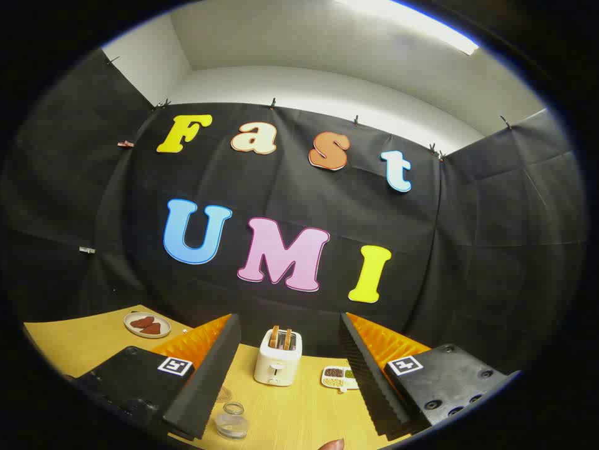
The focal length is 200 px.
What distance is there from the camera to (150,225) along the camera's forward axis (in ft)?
2.65

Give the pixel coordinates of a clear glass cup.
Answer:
[231,420]

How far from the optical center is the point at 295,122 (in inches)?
38.15

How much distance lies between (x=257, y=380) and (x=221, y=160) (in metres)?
1.03

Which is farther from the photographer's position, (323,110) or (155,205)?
(323,110)

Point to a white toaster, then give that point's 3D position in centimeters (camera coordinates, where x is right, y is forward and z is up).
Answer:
[277,359], at (-5.3, 41.9, -39.6)

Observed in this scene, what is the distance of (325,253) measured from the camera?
82.3cm

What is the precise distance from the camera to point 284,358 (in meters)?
0.42

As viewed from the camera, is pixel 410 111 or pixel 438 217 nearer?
pixel 438 217

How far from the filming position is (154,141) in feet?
3.00

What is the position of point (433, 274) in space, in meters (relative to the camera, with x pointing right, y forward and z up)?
(0.647, 0.801, -0.263)

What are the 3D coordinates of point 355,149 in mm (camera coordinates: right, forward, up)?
(287, 948, 439)

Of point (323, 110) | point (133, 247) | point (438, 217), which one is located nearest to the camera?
point (133, 247)

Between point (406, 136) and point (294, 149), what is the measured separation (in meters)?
0.74

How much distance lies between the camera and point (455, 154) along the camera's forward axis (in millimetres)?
911

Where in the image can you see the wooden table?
(293,412)

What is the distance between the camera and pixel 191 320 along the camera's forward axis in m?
0.73

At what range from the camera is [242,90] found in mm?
1102

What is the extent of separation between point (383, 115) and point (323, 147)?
598mm

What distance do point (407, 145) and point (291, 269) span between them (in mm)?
1002

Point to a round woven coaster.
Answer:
(225,394)
